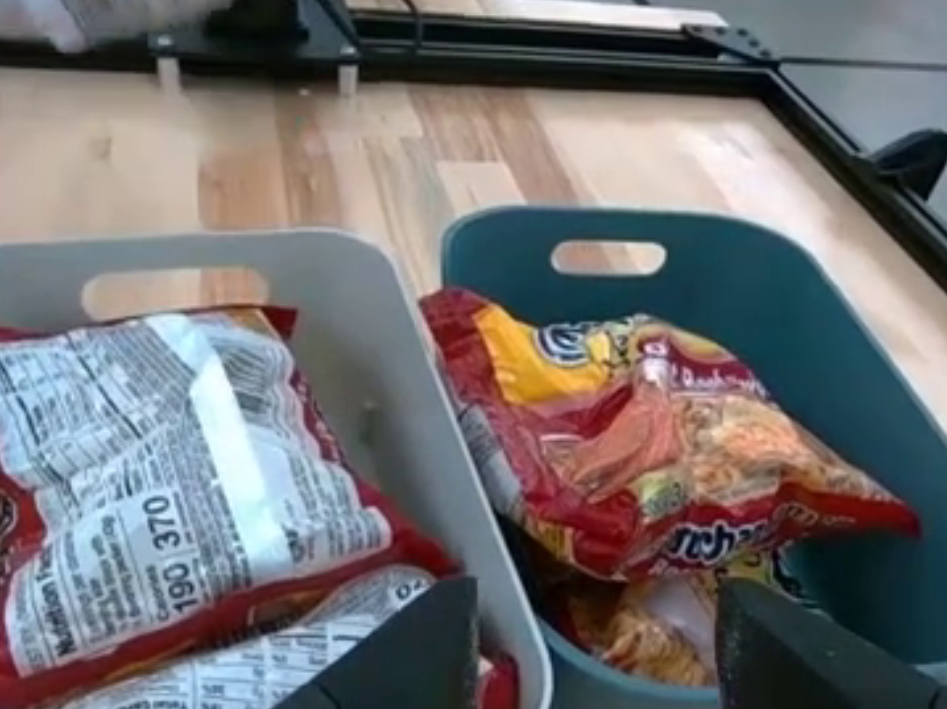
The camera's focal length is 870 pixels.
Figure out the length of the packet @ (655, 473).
4.9 inches

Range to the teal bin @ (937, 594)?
10.5 inches

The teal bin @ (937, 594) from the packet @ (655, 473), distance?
4.8 inches

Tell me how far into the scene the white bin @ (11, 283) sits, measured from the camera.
11.2 inches

